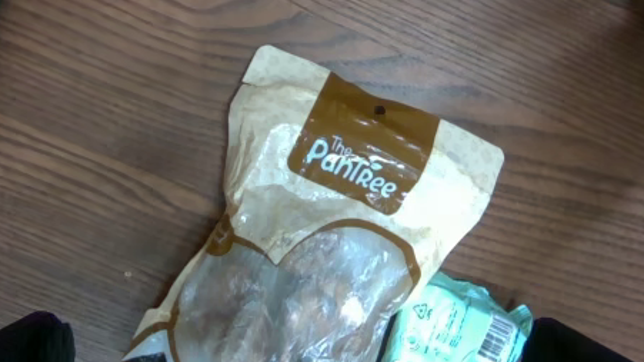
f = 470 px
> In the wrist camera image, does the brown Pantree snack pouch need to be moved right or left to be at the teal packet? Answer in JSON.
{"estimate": "right"}
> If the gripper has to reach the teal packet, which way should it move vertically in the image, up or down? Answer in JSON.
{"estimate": "down"}
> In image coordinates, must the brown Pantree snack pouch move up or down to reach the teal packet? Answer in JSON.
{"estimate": "down"}
